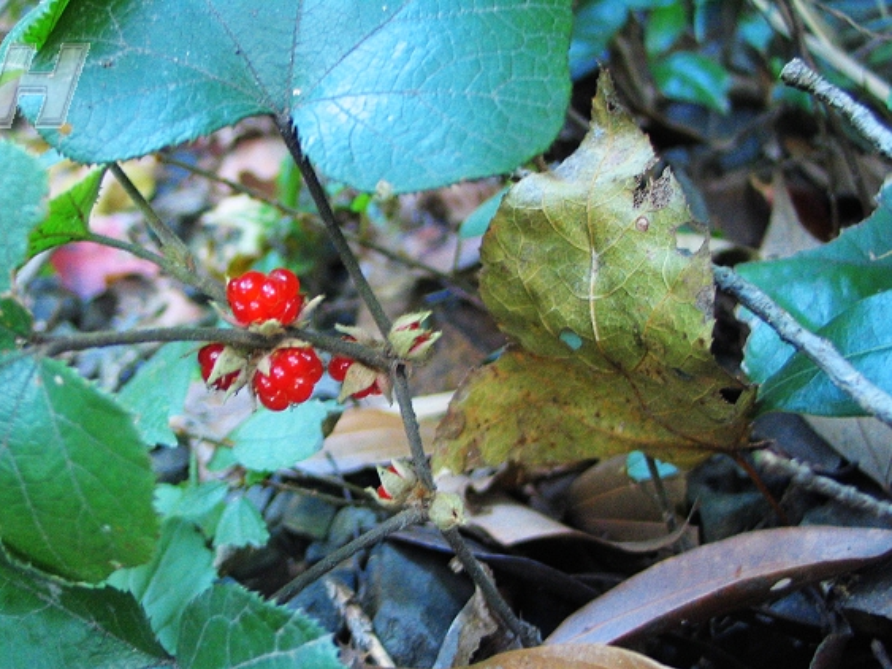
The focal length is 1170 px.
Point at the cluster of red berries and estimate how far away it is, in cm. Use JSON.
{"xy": [297, 357], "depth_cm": 15.4}
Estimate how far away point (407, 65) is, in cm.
15.9
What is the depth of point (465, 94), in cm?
15.5
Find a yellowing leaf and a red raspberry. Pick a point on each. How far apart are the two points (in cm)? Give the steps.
Yellowing leaf: pixel (594, 321), depth ≈ 17.4 cm
Red raspberry: pixel (265, 297), depth ≈ 15.4 cm
Offset across the image ≈ 4.8 cm
Depth offset = 17.4 − 15.4 = 2.0 cm
Total distance = √(offset across the image² + depth offset²) = √(4.8² + 2.0²) = 5.2 cm
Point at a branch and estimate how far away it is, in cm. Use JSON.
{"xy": [213, 336], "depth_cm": 15.1}
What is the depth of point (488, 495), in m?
0.208
